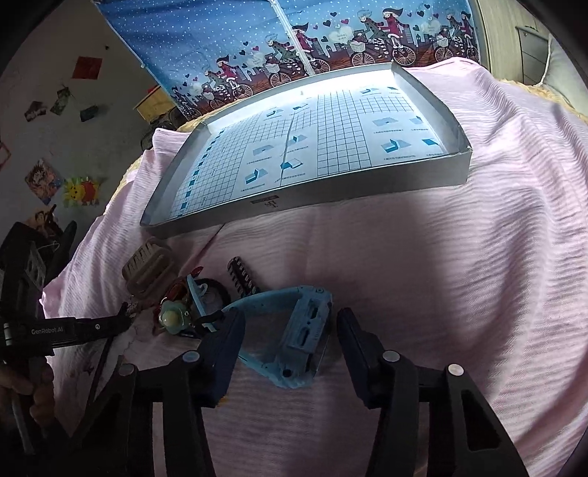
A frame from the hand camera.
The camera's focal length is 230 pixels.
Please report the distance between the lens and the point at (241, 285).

6 inches

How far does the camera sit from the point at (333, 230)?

6 inches

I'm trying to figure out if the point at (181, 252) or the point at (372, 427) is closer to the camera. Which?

the point at (372, 427)

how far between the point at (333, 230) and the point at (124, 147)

95 inches

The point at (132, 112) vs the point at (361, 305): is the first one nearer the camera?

no

